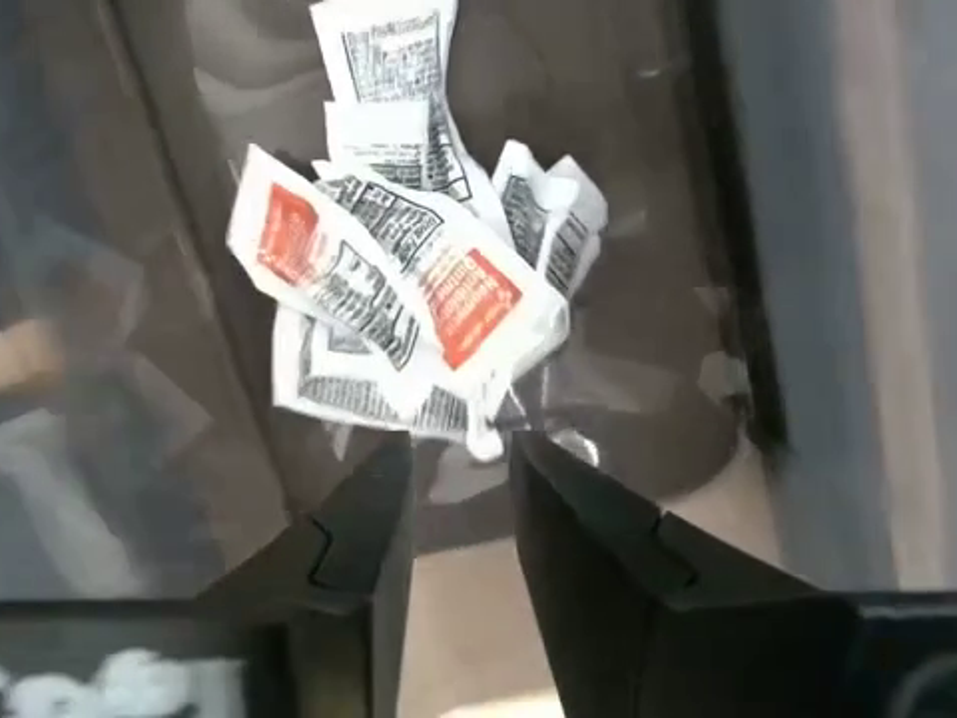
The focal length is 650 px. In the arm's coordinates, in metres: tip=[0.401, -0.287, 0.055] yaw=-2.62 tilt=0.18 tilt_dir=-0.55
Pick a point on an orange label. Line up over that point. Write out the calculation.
Orange label: pixel (471, 296)
Going straight down, the gripper lands at: (474, 407)
Error right in the image ≈ -0.002 m
Error up in the image ≈ 0.025 m
Image right, in the arm's axes = (cos(yaw), sin(yaw)) = (cos(-2.62), sin(-2.62)) = (-0.867, -0.498)
Image up, in the arm's axes = (-sin(yaw), cos(yaw)) = (0.498, -0.867)
Move = error right × image right + error up × image up = -0.002 × (-0.867, -0.498) + 0.025 × (0.498, -0.867) = (0.014, -0.021) m
New position = tip + move = (0.401, -0.287) + (0.014, -0.021) = (0.415, -0.308) m
Length of the move = √(0.014² + (-0.021)²) = 0.025 m
Lined up to begin with (within 0.02 m)? 0.025 ≥ 0.02, so no
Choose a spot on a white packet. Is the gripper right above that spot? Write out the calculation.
White packet: pixel (308, 252)
Going straight down, the gripper lands at: (474, 407)
Error right in the image ≈ -0.037 m
Error up in the image ≈ 0.034 m
Image right, in the arm's axes = (cos(yaw), sin(yaw)) = (cos(-2.62), sin(-2.62)) = (-0.867, -0.498)
Image up, in the arm's axes = (-sin(yaw), cos(yaw)) = (0.498, -0.867)
Move = error right × image right + error up × image up = -0.037 × (-0.867, -0.498) + 0.034 × (0.498, -0.867) = (0.049, -0.011) m
New position = tip + move = (0.401, -0.287) + (0.049, -0.011) = (0.450, -0.298) m
Length of the move = √(0.049² + (-0.011)²) = 0.050 m
Lined up (within 0.02 m)? 0.050 ≥ 0.02, so no
